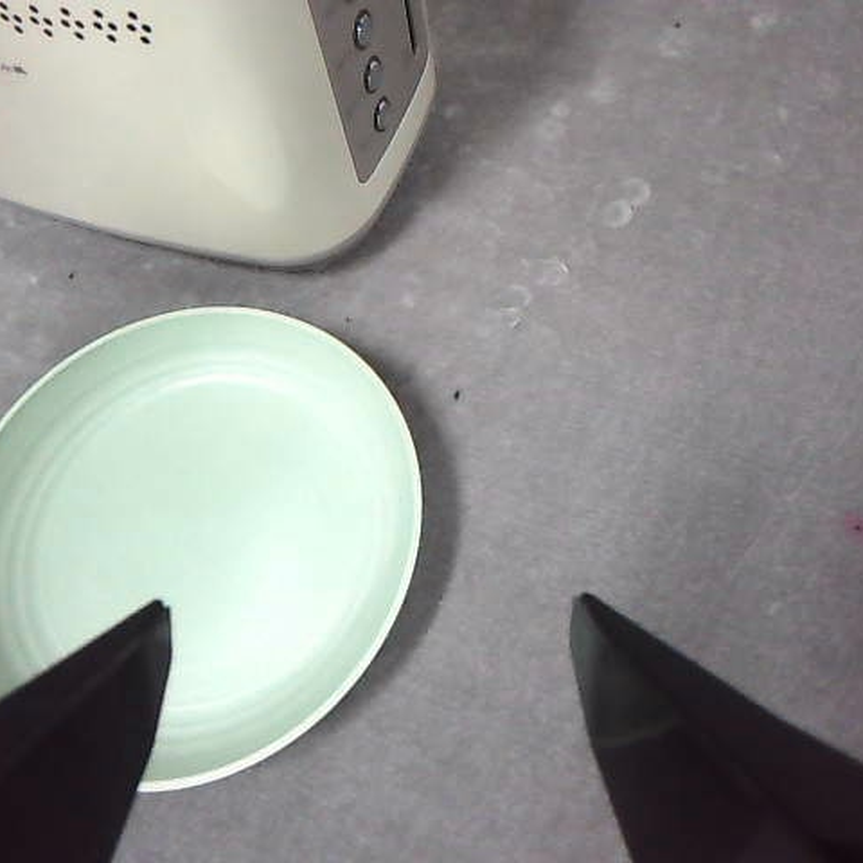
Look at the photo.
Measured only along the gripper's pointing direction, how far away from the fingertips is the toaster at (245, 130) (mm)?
220mm
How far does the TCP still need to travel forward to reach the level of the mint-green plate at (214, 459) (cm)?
22.3cm
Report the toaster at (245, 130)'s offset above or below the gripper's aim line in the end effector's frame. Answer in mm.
up 66mm
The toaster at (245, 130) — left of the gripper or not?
yes
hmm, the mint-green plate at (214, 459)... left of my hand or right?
left
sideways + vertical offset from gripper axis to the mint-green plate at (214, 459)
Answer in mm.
left 69mm; down 69mm
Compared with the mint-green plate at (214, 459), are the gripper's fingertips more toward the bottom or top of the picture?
bottom
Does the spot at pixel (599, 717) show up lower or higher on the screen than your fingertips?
lower
